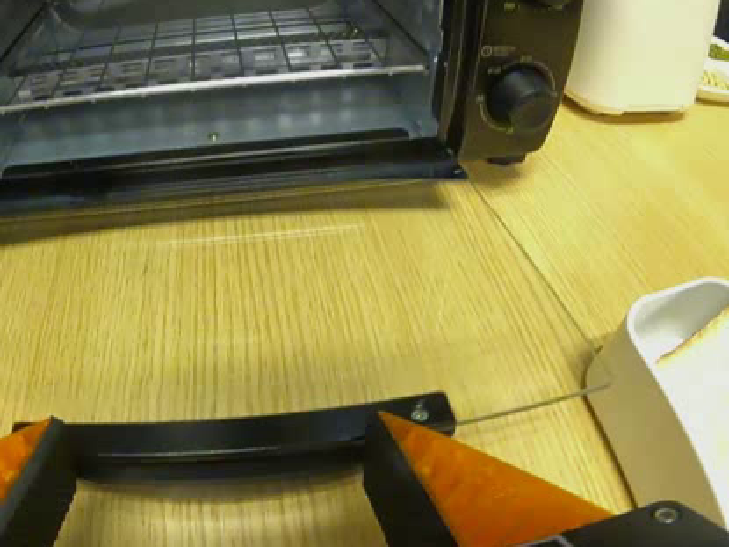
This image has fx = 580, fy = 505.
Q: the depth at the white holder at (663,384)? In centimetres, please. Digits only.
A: 17.5
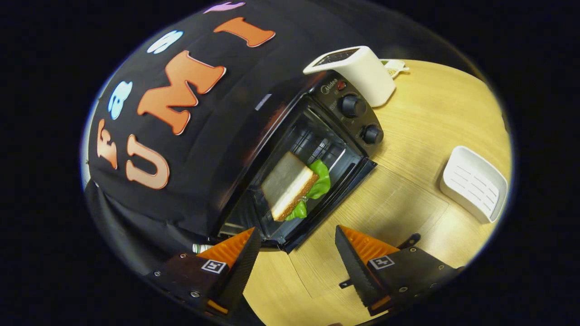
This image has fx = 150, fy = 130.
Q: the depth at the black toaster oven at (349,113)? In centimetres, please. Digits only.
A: 15.9
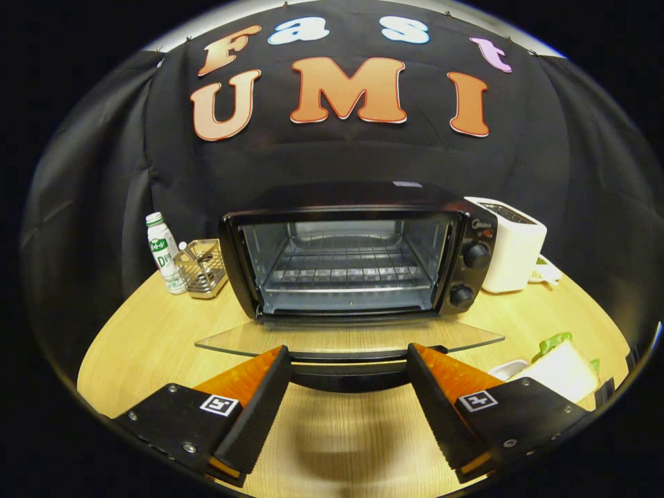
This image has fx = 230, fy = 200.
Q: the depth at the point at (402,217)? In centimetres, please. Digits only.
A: 22.8
